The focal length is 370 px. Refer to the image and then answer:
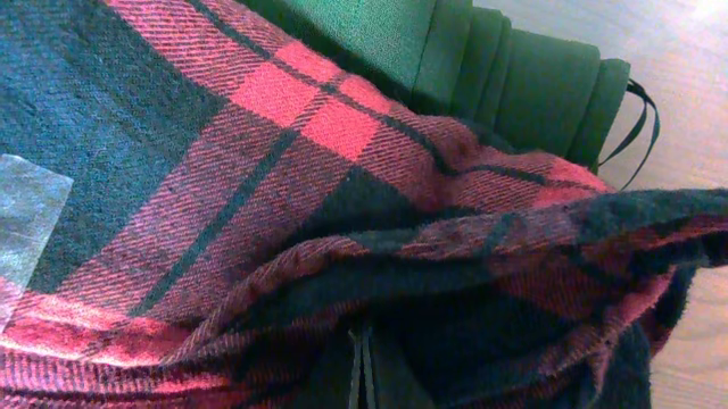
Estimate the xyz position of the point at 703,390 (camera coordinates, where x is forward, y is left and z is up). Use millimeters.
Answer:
(236, -220, -120)

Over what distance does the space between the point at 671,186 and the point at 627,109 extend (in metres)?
0.058

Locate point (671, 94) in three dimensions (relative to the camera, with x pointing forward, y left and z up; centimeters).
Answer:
(22.5, -19.2, 6.7)

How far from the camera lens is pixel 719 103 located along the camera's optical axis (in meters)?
0.230

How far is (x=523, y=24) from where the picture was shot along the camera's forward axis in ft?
0.689

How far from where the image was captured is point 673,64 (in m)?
0.224

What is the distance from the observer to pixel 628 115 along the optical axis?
0.219 m

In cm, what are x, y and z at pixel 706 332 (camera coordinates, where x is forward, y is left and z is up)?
(23.5, -22.2, -8.3)

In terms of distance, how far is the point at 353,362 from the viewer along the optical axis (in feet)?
0.222

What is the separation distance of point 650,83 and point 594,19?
52mm

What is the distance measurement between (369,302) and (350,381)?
0.029 m

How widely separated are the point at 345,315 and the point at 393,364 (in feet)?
0.087

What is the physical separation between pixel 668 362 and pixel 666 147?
0.449 ft

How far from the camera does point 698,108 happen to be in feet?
0.749

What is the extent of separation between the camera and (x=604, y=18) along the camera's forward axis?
218 millimetres

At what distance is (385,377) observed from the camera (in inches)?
2.40

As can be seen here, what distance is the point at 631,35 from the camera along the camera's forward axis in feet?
0.722
